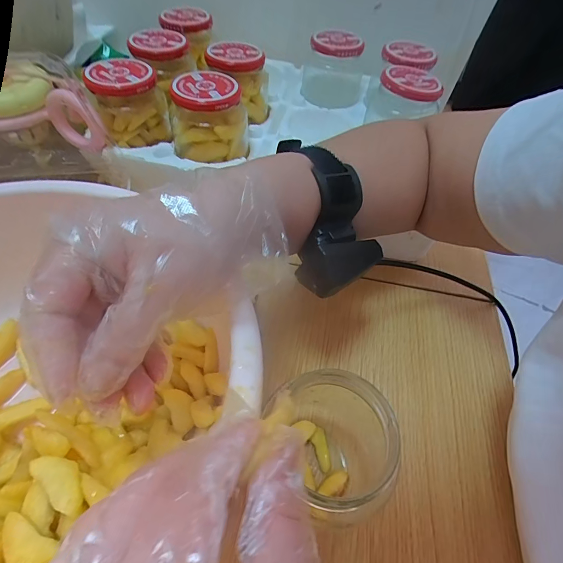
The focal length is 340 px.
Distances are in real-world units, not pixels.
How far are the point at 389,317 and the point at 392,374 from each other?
2.49 inches

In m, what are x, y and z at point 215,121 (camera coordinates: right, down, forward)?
(-0.069, -0.165, 0.357)

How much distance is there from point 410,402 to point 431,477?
0.06m

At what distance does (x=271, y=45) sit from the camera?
608mm

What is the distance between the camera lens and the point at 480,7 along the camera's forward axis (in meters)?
0.51

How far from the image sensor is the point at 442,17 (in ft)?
1.41

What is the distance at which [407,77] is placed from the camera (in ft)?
1.27

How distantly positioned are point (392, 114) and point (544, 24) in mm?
400

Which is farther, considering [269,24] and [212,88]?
[269,24]

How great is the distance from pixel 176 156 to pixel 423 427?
36.2cm

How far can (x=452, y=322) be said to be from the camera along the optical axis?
0.36m

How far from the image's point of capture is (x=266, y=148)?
43.6 centimetres

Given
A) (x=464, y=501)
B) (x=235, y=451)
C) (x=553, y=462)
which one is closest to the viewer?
(x=235, y=451)

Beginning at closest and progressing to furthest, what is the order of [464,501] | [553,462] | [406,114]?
1. [553,462]
2. [464,501]
3. [406,114]

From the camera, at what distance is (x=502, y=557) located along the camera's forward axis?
242 mm

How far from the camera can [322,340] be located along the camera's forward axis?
337 mm

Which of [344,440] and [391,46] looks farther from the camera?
[391,46]

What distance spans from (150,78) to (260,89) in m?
0.14

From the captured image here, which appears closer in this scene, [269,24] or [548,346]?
[548,346]

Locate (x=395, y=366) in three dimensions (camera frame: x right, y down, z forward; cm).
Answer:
(10.9, 8.1, 32.5)

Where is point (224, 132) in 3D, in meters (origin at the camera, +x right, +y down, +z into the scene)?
(-0.060, -0.156, 0.362)

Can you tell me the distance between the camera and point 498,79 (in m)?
0.61

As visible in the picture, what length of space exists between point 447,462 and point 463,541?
0.05m
